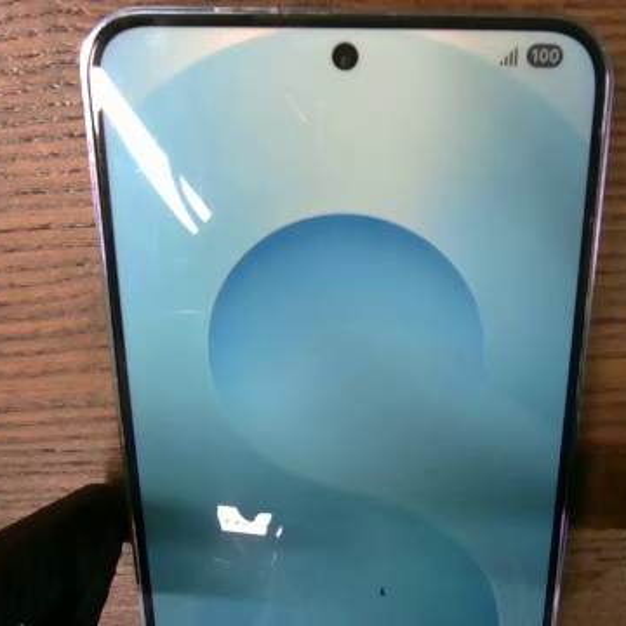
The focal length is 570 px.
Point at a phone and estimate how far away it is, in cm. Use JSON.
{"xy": [348, 159], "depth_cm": 7.8}
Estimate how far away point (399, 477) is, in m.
0.088
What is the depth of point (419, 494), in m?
0.089
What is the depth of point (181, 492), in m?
0.089
